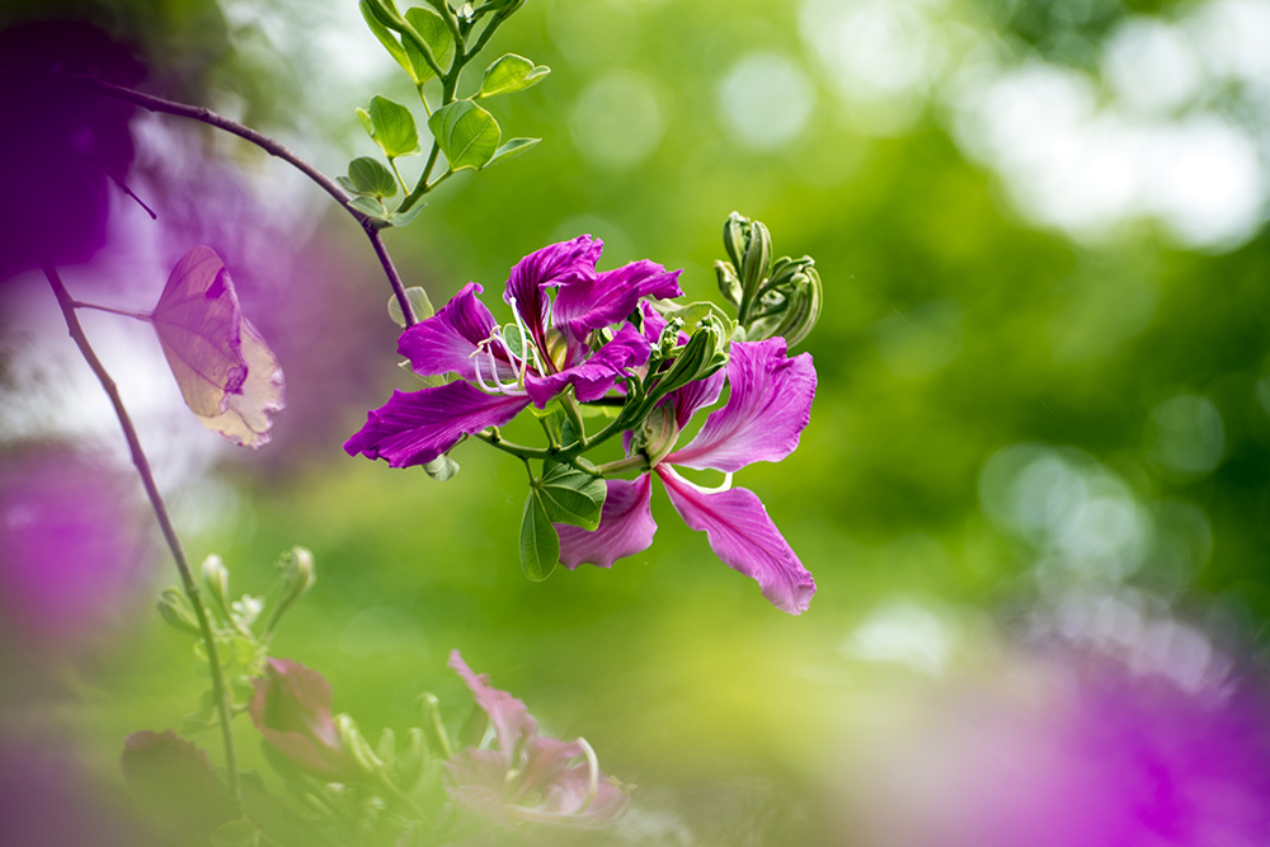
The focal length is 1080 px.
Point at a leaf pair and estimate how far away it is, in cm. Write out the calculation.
Location: (554, 509)
Edges: (525, 574), (582, 471)
Size in the image = √((582 − 525)² + (574 − 471)²) = 118 px
True size ≈ 3.1 cm
Depth = focal length × true size ÷ size in the image = 1080 × 3.1 ÷ 118 = 28.4 cm
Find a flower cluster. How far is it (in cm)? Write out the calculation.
Location: (630, 379)
Edges: (371, 413), (809, 417)
Size in the image = √((809 − 371)² + (417 − 413)²) = 438 px
True size ≈ 11.7 cm
Depth = focal length × true size ÷ size in the image = 1080 × 11.7 ÷ 438 = 28.8 cm
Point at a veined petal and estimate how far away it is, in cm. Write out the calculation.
Location: (429, 422)
Edges: (344, 447), (527, 398)
Size in the image = √((527 − 344)² + (447 − 398)²) = 189 px
True size ≈ 4.6 cm
Depth = focal length × true size ÷ size in the image = 1080 × 4.6 ÷ 189 = 26.3 cm
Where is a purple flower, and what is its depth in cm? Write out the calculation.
Location: (514, 354)
Edges: (347, 451), (677, 271)
Size in the image = √((677 − 347)² + (451 − 271)²) = 376 px
True size ≈ 9.6 cm
Depth = focal length × true size ÷ size in the image = 1080 × 9.6 ÷ 376 = 27.6 cm
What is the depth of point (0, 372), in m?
0.399
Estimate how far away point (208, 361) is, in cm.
29.2
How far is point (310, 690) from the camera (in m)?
0.357
